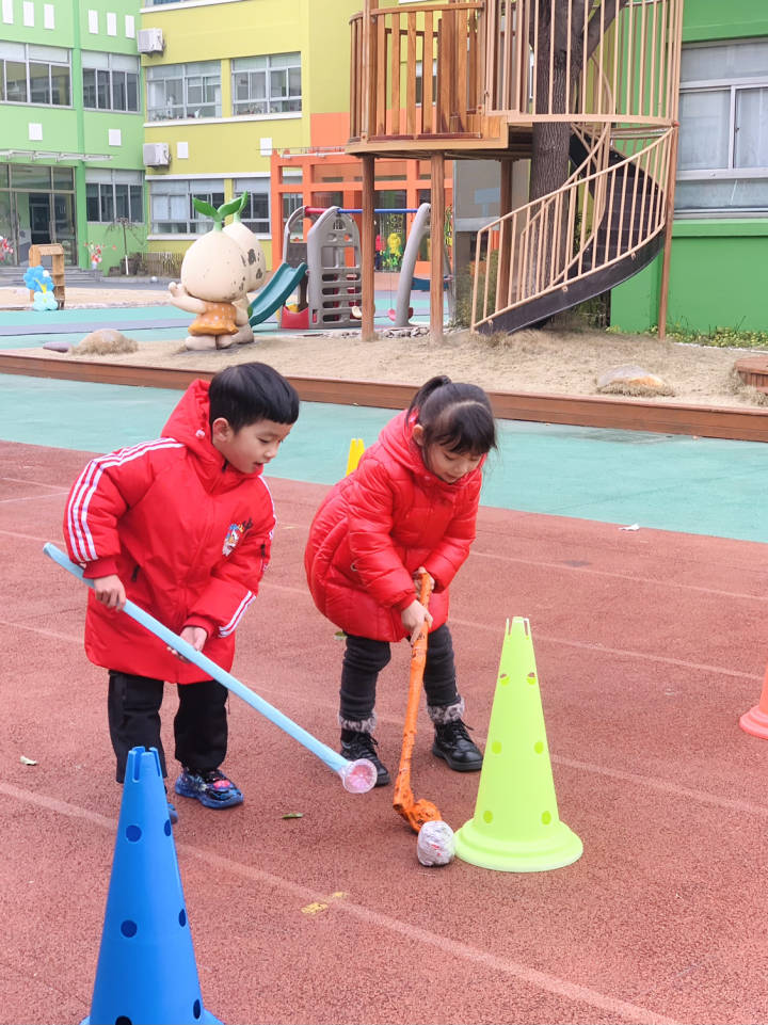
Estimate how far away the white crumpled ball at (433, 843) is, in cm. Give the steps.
Endpoints: (435, 820), (435, 867)
Actual span ≈ 11.6 cm
Apparent span = 867 - 820 = 47 px
Focal length ≈ 1330 px
Depth = focal length × actual span / apparent span = 1330 × 11.6 / 47 = 328.3 cm
